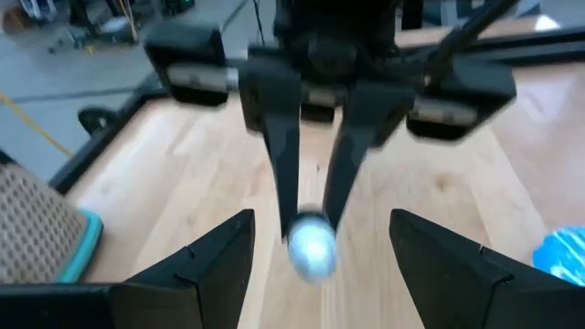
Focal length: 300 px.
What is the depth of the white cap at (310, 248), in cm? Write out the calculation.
Actual size: about 1.7 cm
Edges: (288, 248), (335, 248)
Apparent size = 335 - 288 = 47 px
Distance from the camera = focal length * actual size / apparent size = 300 * 1.7 / 47 = 10.9 cm
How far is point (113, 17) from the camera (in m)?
3.872
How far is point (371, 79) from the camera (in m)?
0.150
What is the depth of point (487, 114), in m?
0.158
